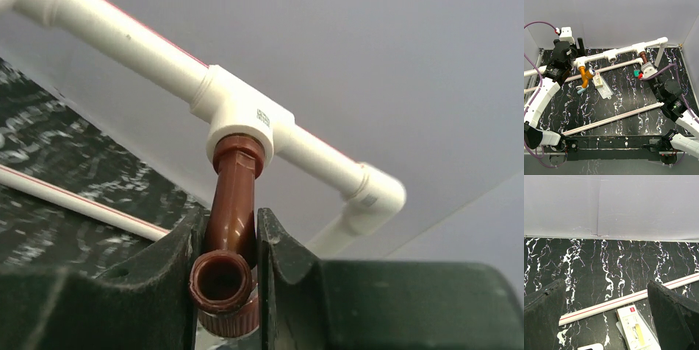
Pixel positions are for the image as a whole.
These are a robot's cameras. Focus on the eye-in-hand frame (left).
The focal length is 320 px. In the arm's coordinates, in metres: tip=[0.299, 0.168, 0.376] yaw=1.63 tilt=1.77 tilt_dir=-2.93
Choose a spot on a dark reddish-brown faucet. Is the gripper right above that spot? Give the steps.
Dark reddish-brown faucet: at (232, 218)
Going straight down, the gripper lands at: (231, 214)
Offset right in the picture ~ -0.006 m
Offset up in the picture ~ -0.017 m
Picture right, in the arm's axes = (cos(yaw), sin(yaw)) = (cos(1.63), sin(1.63)) = (-0.059, 0.998)
Picture up, in the arm's axes = (-sin(yaw), cos(yaw)) = (-0.998, -0.059)
Move = offset right * picture right + offset up * picture up = -0.006 * (-0.059, 0.998) + (-0.017) * (-0.998, -0.059) = (0.017, -0.005) m
New position = tip + move = (0.299, 0.168) + (0.017, -0.005) = (0.316, 0.163) m
Length of the move = sqrt(0.017**2 + (-0.005)**2) = 0.018 m
Lined up (within 0.02 m)? 0.018 < 0.02, so yes
